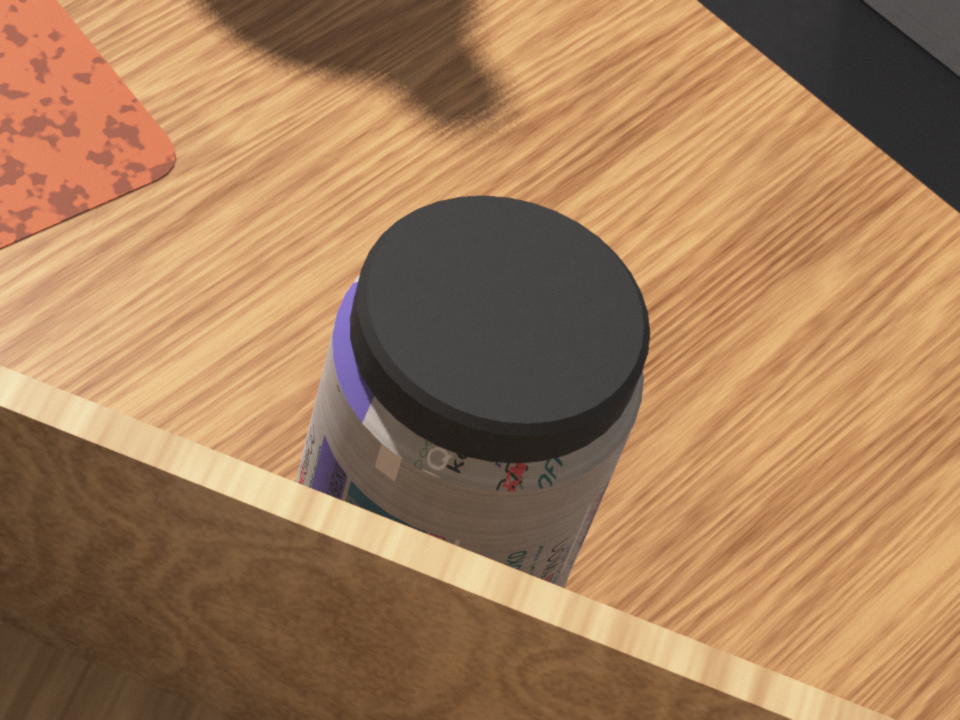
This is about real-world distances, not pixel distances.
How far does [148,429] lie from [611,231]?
344 mm

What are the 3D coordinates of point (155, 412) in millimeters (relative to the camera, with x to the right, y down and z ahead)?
(-91, 15, 706)

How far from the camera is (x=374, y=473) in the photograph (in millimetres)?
574

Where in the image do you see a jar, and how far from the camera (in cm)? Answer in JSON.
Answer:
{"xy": [482, 381], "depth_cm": 55.5}

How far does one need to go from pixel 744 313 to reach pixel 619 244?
0.145 feet

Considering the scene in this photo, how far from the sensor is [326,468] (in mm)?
594

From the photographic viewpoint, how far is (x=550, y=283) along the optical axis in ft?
1.888

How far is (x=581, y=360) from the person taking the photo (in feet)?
1.851

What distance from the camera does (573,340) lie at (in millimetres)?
567

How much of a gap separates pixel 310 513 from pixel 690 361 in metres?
0.320

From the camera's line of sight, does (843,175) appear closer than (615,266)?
No

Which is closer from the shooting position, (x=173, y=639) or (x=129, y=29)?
(x=173, y=639)

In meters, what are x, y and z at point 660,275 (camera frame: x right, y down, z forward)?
(0.056, -0.026, 0.771)

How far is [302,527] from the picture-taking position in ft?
1.470

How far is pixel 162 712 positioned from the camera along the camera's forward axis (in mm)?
507

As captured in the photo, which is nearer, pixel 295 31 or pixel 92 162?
pixel 92 162

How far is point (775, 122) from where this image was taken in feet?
2.688

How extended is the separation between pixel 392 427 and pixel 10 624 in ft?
0.332
